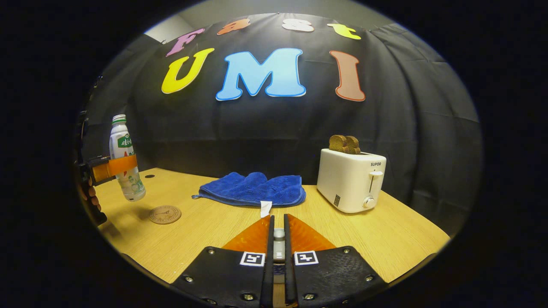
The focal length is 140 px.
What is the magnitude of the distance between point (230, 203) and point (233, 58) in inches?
26.83

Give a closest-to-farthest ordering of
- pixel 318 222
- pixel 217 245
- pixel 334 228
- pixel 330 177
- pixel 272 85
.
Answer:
1. pixel 217 245
2. pixel 334 228
3. pixel 318 222
4. pixel 330 177
5. pixel 272 85

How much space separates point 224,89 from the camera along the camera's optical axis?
47.5 cm

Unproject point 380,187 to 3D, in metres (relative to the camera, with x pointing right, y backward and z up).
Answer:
(0.275, -0.269, -0.088)

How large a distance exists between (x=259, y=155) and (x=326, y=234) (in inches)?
15.54

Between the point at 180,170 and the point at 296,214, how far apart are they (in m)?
0.602

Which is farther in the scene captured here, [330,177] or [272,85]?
[272,85]

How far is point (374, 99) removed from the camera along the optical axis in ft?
1.470

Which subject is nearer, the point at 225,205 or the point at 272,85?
the point at 225,205

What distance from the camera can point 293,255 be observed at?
0.215 feet

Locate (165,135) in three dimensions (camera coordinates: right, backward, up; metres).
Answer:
(-0.547, -0.511, 0.125)

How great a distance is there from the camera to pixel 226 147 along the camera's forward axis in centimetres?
52.7

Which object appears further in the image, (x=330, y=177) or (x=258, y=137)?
(x=258, y=137)

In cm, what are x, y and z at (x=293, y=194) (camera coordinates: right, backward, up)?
(5.1, -37.3, -12.0)

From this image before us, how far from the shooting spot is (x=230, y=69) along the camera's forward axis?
1.510ft

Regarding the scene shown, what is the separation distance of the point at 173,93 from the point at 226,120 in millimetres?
379

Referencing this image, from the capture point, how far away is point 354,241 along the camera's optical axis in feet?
0.587

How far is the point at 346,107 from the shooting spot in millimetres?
470

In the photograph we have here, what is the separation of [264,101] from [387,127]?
55.2 cm

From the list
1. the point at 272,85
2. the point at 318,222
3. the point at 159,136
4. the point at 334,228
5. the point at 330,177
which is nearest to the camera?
the point at 334,228

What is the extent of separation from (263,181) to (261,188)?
6.8cm

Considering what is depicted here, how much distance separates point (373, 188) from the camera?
0.263 metres

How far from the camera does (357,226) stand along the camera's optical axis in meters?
0.226
